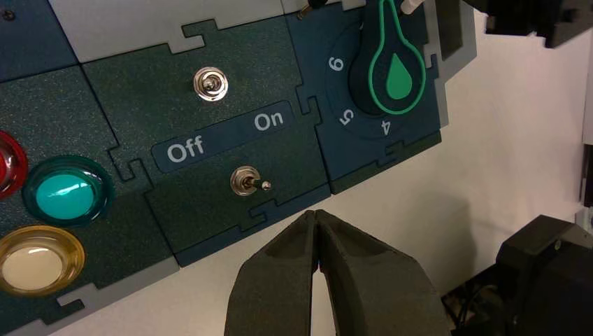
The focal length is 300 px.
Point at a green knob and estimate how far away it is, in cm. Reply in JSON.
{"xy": [394, 66], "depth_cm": 17.0}
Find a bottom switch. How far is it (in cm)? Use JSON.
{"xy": [243, 182], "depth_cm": 16.6}
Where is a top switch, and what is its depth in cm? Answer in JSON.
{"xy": [209, 85], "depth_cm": 15.0}
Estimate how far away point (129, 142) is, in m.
0.14
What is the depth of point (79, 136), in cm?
13.2
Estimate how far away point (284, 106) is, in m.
0.17
